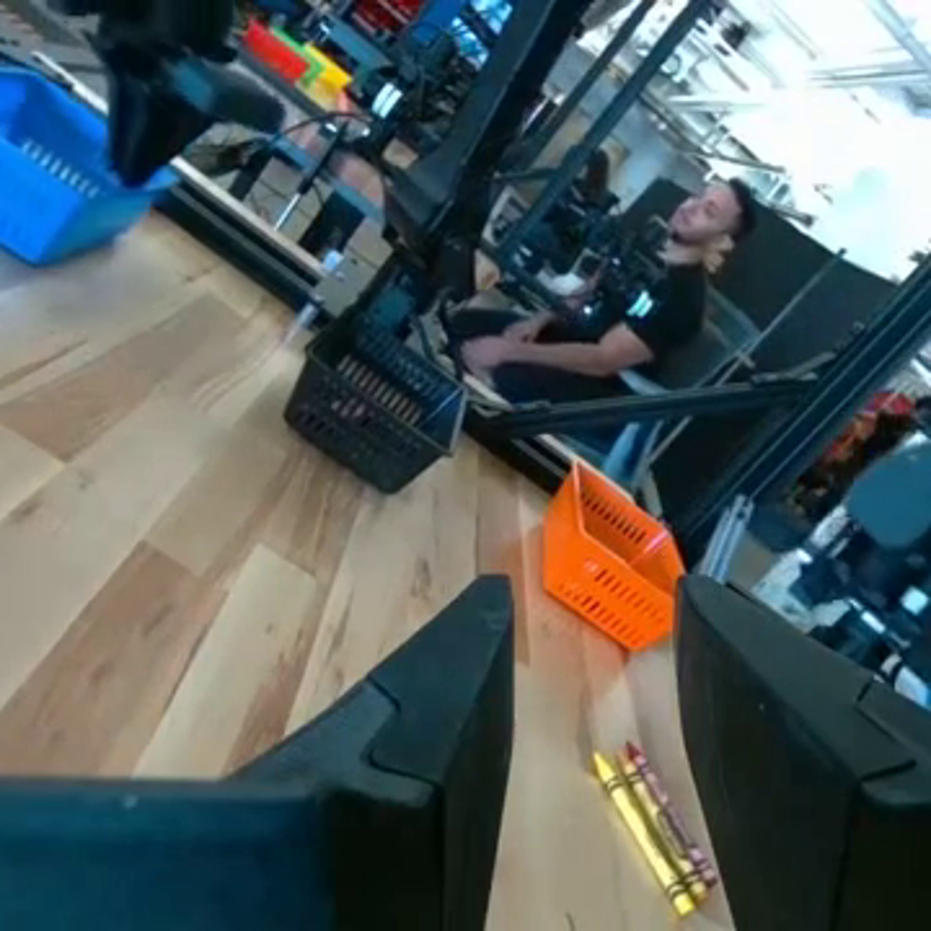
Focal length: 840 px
If a hook dragged the yellow crayon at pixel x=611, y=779 horizontally until it reached the nearer side edge of the picture, would it move left or right?
right

Turning the camera which way, right or left, would succeed in moving the yellow crayon toward the centre of the frame?
right

